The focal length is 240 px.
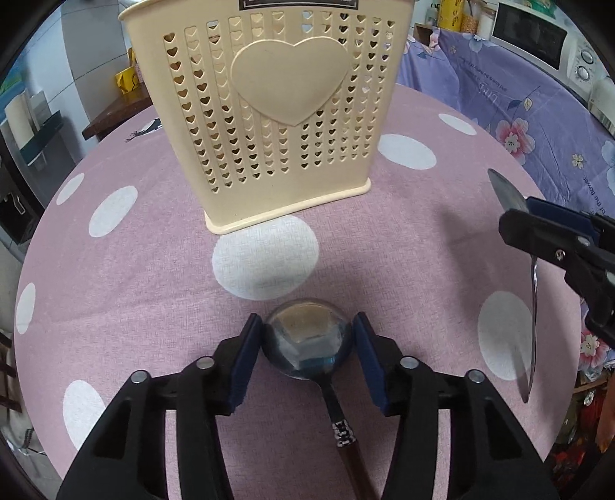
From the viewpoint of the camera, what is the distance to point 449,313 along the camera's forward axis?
0.129 meters

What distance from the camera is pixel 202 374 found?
0.225 feet

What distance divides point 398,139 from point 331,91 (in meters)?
0.171

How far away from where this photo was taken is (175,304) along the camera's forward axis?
13.2 centimetres

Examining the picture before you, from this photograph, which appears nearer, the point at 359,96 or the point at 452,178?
the point at 359,96

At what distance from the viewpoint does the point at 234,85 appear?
0.263 feet

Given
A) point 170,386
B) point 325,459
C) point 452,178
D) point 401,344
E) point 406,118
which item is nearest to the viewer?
point 170,386

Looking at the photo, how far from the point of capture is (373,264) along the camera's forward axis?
14.8 cm

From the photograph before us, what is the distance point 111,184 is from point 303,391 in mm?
304

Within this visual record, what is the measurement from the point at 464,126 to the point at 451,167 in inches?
6.71

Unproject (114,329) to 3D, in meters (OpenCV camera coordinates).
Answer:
(-0.137, 0.050, 0.119)

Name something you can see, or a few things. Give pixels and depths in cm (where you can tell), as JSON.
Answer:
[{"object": "wooden-handled spoon", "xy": [307, 342], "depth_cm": 10.7}, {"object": "cream utensil holder", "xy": [291, 127], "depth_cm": 11.3}, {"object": "pink dotted table", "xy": [153, 269], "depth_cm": 14.5}, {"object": "microwave", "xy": [538, 42]}]

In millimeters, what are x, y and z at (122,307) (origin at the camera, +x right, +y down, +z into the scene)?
(-134, 35, 128)

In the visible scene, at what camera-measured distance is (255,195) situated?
0.483 ft

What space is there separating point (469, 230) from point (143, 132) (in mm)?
454

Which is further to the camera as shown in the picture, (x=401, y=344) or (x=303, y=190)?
(x=303, y=190)

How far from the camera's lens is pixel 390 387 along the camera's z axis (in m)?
0.068

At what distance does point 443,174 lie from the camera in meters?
0.202
